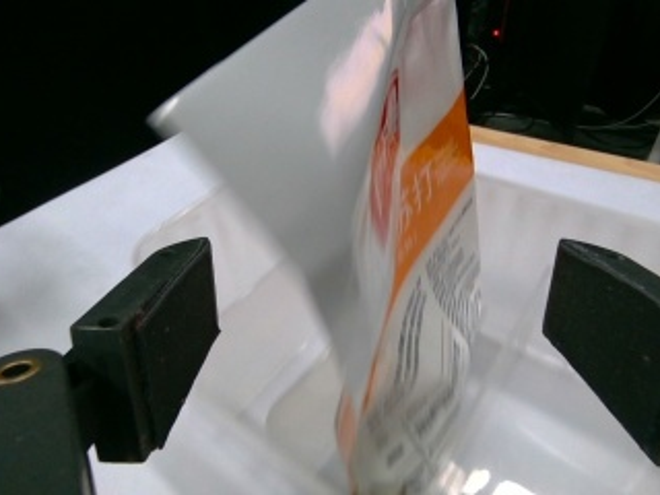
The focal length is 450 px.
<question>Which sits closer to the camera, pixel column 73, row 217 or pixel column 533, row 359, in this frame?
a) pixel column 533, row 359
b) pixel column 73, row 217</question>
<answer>a)</answer>
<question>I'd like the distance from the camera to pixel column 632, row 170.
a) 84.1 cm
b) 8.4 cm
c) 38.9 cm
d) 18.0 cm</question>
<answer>c)</answer>
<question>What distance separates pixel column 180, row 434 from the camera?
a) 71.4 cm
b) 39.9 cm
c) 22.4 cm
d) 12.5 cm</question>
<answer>c)</answer>
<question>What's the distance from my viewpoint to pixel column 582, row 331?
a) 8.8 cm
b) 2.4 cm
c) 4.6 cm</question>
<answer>a)</answer>
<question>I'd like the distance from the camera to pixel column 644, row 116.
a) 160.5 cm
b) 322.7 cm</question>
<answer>a)</answer>
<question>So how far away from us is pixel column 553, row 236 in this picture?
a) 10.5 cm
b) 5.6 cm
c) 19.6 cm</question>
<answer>c)</answer>
